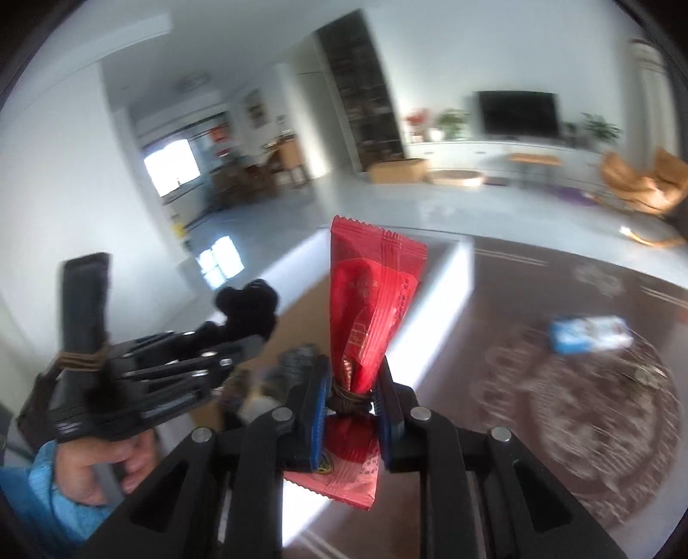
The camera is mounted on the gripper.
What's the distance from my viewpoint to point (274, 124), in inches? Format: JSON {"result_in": 136.4}
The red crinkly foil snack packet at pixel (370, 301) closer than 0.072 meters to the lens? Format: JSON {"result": false}
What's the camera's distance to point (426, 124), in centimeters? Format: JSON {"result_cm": 243.7}
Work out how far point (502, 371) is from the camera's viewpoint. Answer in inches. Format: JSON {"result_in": 11.2}
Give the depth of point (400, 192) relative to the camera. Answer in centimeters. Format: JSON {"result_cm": 249.1}
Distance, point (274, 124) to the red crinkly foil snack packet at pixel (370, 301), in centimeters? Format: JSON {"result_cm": 449.6}
